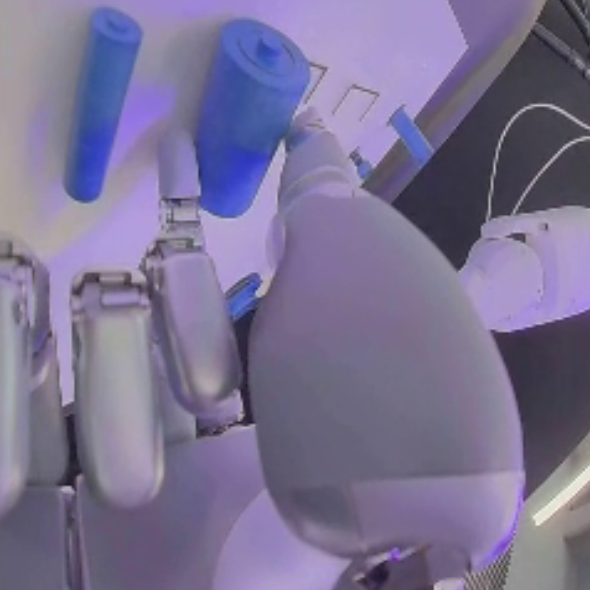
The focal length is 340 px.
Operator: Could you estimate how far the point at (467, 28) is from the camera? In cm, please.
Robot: 26.0 centimetres.
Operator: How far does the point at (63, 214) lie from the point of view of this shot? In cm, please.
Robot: 11.1 centimetres.
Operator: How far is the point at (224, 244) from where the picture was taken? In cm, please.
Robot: 24.8 centimetres.
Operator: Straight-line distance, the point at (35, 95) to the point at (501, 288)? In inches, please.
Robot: 17.1 inches.
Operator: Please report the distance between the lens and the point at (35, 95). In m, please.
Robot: 0.068 metres.
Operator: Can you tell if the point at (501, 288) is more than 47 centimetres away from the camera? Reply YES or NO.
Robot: NO.
